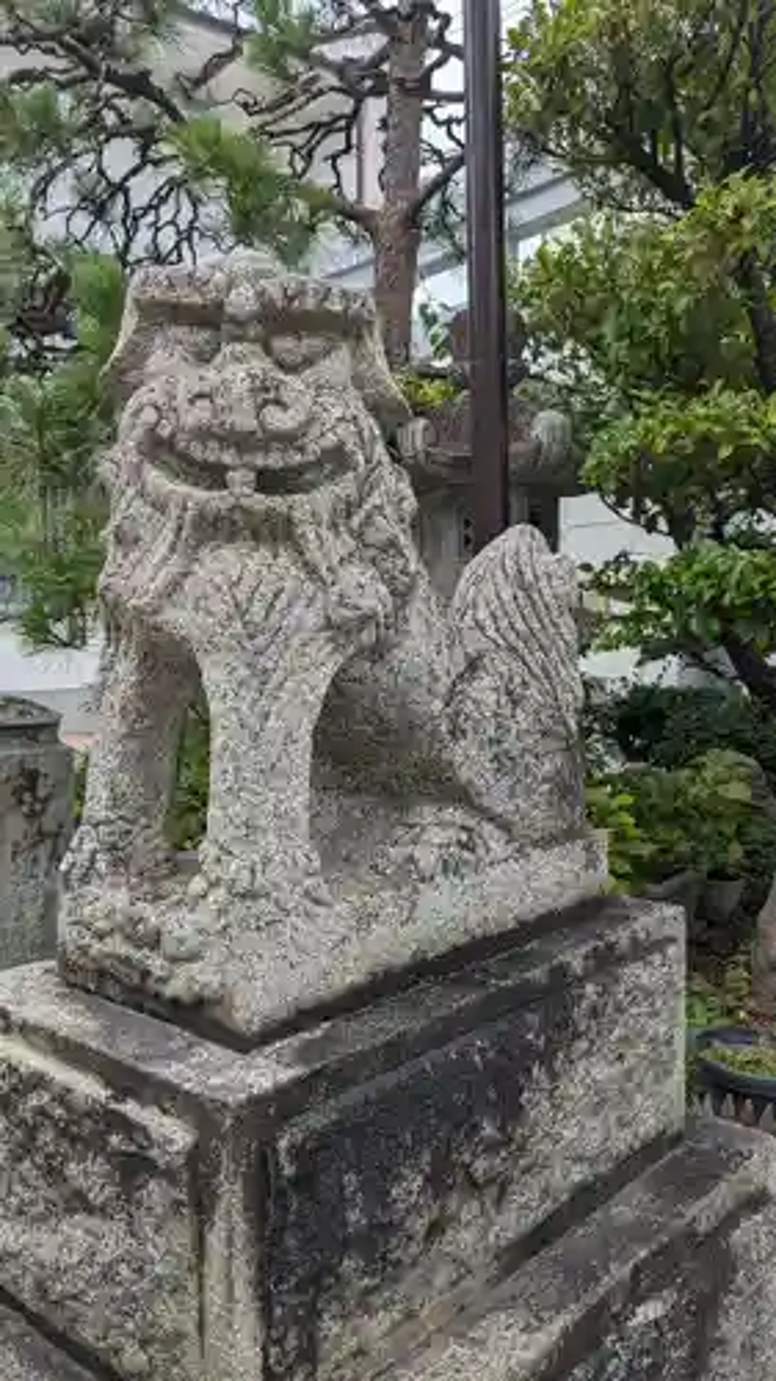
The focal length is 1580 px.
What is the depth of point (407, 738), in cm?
172.2
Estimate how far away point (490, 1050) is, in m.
1.59
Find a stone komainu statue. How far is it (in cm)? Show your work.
Location: (305, 675)
Opposite edges: (244, 255), (349, 984)
Apparent span = sqrt((349 - 244)^2 + (984 - 255)^2) = 737 px
Physical span ≈ 75.0 cm
Depth = focal length * physical span / apparent span = 1580 * 75.0 / 737 = 160.8 cm
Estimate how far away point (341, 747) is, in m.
1.75
